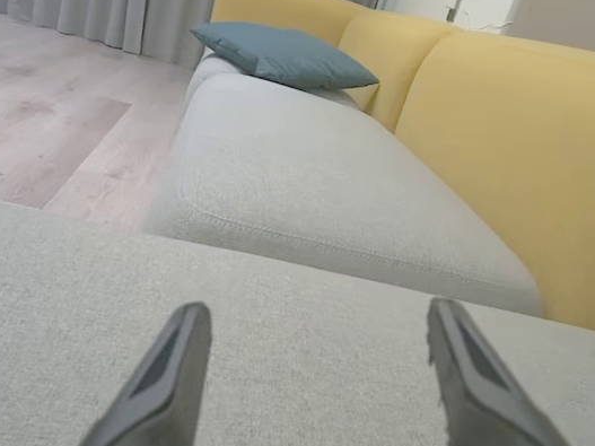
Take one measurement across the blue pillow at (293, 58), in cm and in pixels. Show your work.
Real size ≈ 64.7 cm
Endpoints: (192, 29), (376, 82)
Size in pixels = √((376 − 192)² + (82 − 29)²) = 191 px
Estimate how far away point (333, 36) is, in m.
2.772
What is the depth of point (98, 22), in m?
3.454
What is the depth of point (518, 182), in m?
1.000
